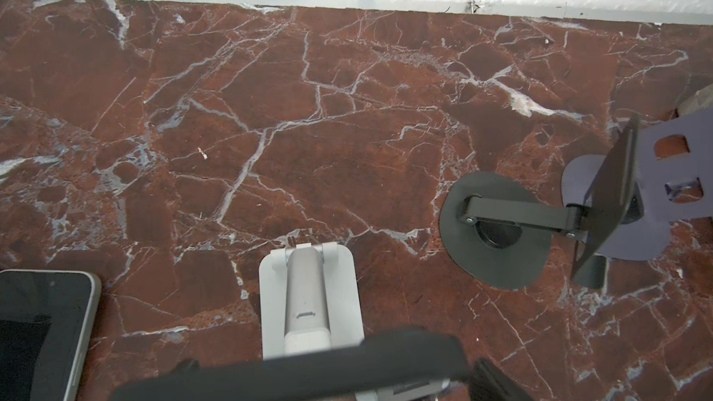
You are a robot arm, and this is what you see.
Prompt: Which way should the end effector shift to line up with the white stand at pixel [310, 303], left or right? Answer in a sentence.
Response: From the hand's current position, the white stand at pixel [310, 303] is to the left.

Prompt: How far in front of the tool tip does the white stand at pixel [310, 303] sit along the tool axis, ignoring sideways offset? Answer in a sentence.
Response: In the gripper's forward direction, the gap from the tips to the white stand at pixel [310, 303] measures 47 mm.

